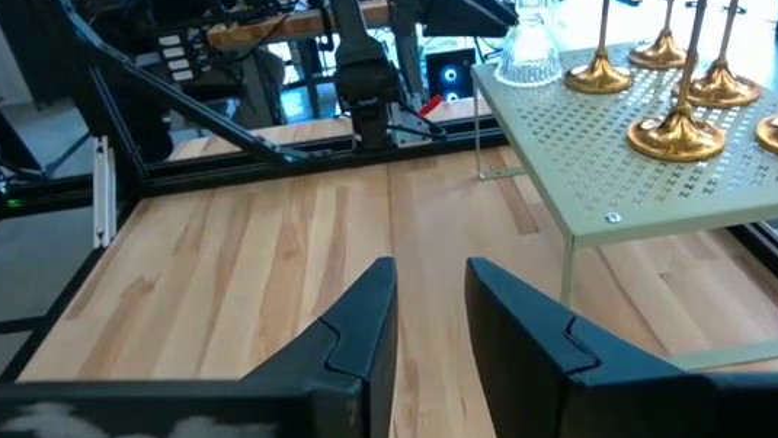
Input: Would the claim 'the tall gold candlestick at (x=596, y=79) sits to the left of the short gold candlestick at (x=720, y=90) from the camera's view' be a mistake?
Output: no
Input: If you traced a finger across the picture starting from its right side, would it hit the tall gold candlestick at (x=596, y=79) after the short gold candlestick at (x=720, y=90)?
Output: yes
